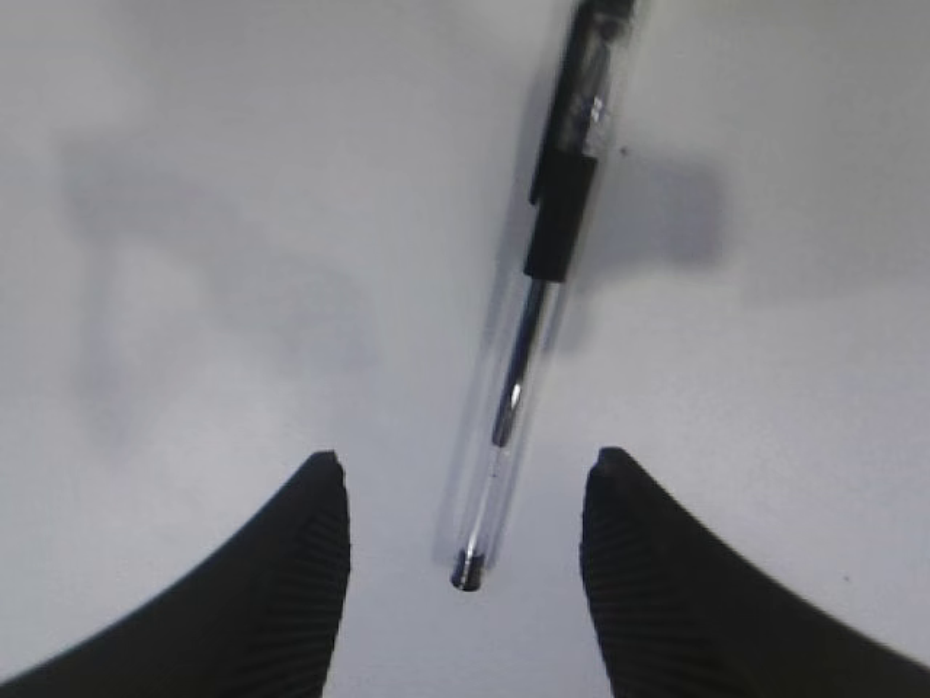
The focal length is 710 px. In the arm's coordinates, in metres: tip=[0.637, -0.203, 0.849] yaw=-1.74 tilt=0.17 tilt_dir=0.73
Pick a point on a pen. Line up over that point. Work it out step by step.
Pen: at (576, 141)
Going straight down, the gripper lands at: (488, 348)
Gap right in the image ≈ 0.019 m
Gap up in the image ≈ 0.050 m
Image right, in the arm's axes = (cos(yaw), sin(yaw)) = (cos(-1.74), sin(-1.74)) = (-0.168, -0.986)
Image up, in the arm's axes = (-sin(yaw), cos(yaw)) = (0.986, -0.168)
Move = gap right × image right + gap up × image up = 0.019 × (-0.168, -0.986) + 0.050 × (0.986, -0.168) = (0.046, -0.027) m
New position = tip + move = (0.637, -0.203) + (0.046, -0.027) = (0.683, -0.230) m
Length of the move = √(0.046² + (-0.027)²) = 0.053 m
Already lined up (within 0.02 m)? 0.053 ≥ 0.02, so no
